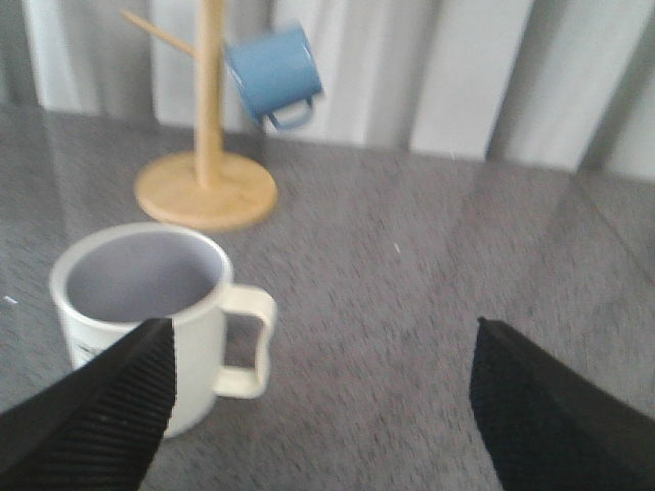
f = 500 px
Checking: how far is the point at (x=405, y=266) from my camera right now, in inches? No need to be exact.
17 in.

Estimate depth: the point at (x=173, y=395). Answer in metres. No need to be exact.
0.10 m.

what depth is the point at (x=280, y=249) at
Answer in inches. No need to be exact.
17 in.

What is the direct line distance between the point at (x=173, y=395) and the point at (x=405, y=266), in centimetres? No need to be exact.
36 cm.

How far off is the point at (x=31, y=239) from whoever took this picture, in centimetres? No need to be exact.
41 cm.

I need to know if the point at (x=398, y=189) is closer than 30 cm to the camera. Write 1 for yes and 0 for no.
0

